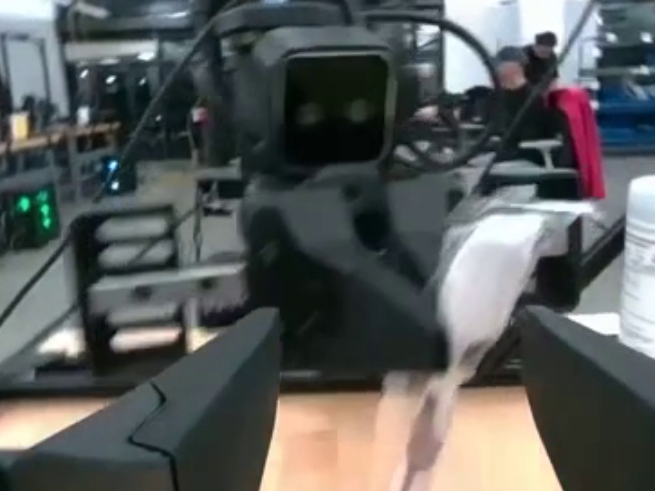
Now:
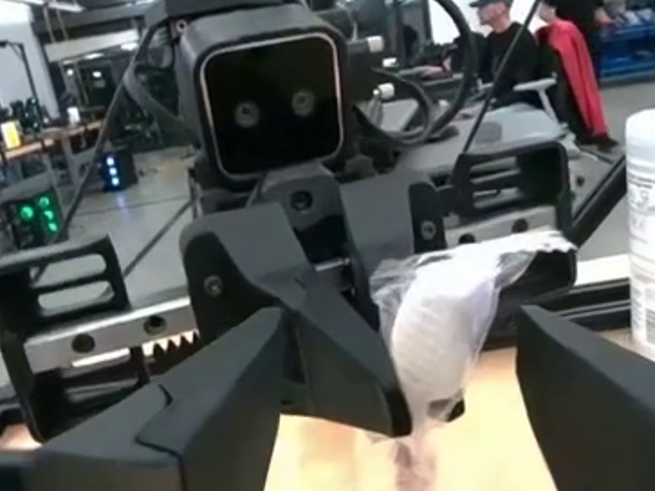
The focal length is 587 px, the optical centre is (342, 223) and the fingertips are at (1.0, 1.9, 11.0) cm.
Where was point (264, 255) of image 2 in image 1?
[322, 228]
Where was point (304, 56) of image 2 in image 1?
[364, 70]
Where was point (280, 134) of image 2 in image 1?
[334, 136]
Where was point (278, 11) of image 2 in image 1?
[347, 30]
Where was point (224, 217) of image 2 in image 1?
[286, 195]
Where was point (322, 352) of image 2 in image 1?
[367, 308]
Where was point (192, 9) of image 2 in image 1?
[264, 22]
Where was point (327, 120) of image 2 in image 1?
[374, 130]
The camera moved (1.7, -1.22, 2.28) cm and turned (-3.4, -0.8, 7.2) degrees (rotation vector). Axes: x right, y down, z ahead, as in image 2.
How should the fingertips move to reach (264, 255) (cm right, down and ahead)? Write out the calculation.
Match in image 1: (322, 228)
Lens distortion: small
With the camera's turn undone = (322, 228) rotated by (3.4, 0.8, -7.2) degrees = (329, 195)
Shift in x = 329 - 264 = 65 px
Pixels from centre = 329 - 342 = -13 px
Depth = (focal length × move right - pixels from centre × move ahead) / shift = (587 × 1.7 - (-13) × 2.28) / 65 = (997.9 - (-29.64)) / 65 = 1027.54 / 65 = 15.8 cm
Right of the camera = (x - centre x) × depth / focal length = (264 - 342) × 15.8 / 587 = -2.1 cm
Down from the camera = (y - centre y) × depth / focal length = (255 - 223) × 15.8 / 587 = 0.9 cm
From the fingertips = (right, down, depth) - fingertips = (-2.1, 0.9, 15.8) - (1.0, 1.9, 11.0) = (-3.1, -1.0, 4.8) cm
Would closing now pinch that exact spot? no
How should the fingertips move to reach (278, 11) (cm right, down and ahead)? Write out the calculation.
Match in image 1: (347, 30)
Lens distortion: small
With the camera's turn undone = (347, 30) rotated by (3.4, 0.8, -7.2) degrees = (328, -9)
Shift in x = 328 - 278 = 50 px
Pixels from centre = 328 - 342 = -14 px
Depth = (focal length × move right - pixels from centre × move ahead) / shift = (587 × 1.7 - (-14) × 2.28) / 50 = (997.9 - (-31.92)) / 50 = 1029.82 / 50 = 20.6 cm
Right of the camera = (x - centre x) × depth / focal length = (278 - 342) × 20.6 / 587 = -2.2 cm
Down from the camera = (y - centre y) × depth / focal length = (11 - 223) × 20.6 / 587 = -7.4 cm
From the fingertips = (right, down, depth) - fingertips = (-2.2, -7.4, 20.6) - (1.0, 1.9, 11.0) = (-3.2, -9.3, 9.6) cm
Would closing now pinch that exact spot? no
